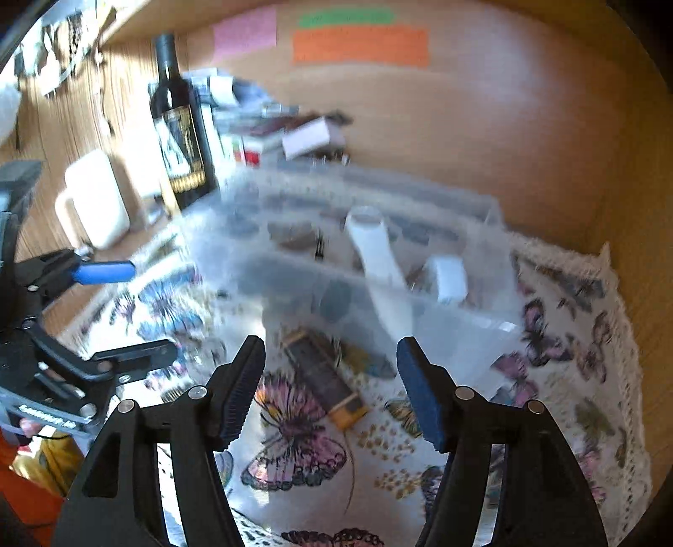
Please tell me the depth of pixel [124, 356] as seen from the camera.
98mm
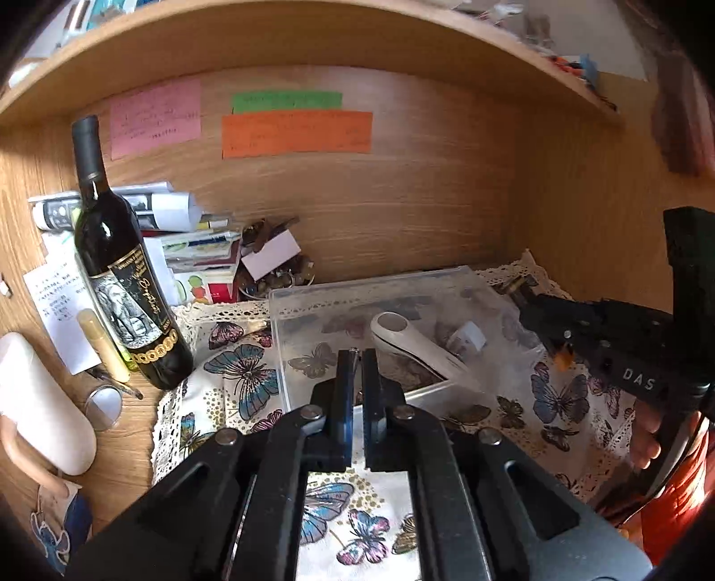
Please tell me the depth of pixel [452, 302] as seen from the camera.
408mm
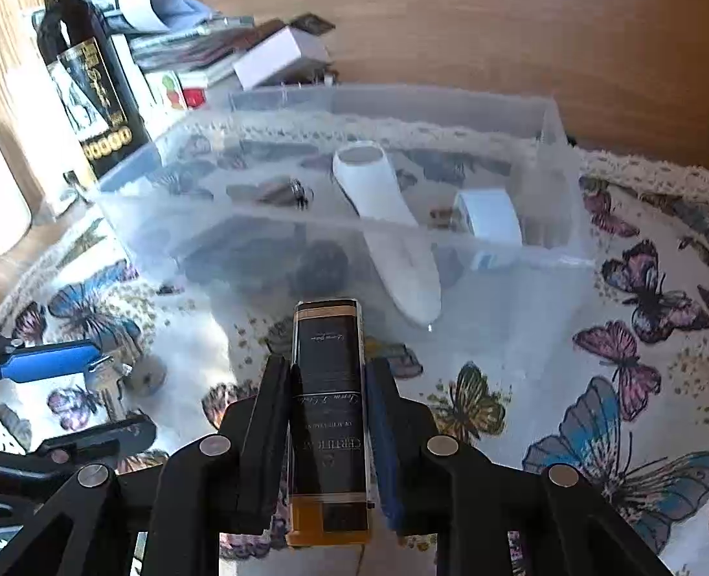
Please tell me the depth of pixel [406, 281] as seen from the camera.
160mm
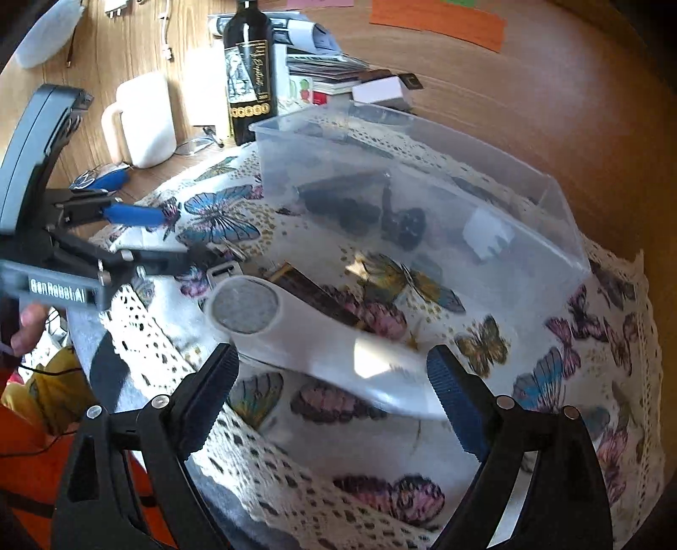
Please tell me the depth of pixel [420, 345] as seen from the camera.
146mm
